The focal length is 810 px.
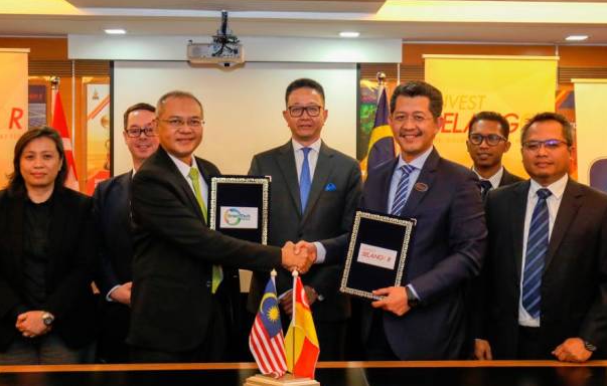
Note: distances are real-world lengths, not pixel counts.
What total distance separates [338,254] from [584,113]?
4.23 metres

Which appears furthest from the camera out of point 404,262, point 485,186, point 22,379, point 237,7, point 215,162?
point 215,162

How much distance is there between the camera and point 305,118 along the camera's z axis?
4.37 m

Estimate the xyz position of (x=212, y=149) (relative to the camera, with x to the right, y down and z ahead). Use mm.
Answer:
(-867, -419, 7730)

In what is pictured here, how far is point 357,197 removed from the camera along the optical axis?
4294 mm

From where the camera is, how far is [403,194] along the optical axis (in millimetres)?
3663

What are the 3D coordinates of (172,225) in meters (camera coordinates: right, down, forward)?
(-0.59, 0.15, 3.63)

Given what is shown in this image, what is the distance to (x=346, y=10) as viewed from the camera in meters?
6.46

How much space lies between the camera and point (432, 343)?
11.6ft

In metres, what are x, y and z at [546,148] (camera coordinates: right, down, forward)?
(1.09, -0.20, 3.66)

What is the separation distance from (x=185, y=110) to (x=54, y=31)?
160 inches

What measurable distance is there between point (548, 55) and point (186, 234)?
5.42m

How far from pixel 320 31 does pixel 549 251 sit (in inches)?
161

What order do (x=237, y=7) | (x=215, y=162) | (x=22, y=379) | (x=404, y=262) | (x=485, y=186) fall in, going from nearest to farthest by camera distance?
(x=22, y=379), (x=404, y=262), (x=485, y=186), (x=237, y=7), (x=215, y=162)

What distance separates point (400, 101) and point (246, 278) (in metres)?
4.10

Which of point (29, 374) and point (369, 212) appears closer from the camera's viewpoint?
point (29, 374)

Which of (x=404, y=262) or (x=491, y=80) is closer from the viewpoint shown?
(x=404, y=262)

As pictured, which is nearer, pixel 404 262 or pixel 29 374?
pixel 29 374

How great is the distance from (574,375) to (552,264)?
0.71 meters

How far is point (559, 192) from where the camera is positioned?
12.0ft

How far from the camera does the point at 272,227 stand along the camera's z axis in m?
4.23

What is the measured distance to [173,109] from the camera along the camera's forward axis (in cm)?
386

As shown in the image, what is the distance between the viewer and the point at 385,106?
6747 mm
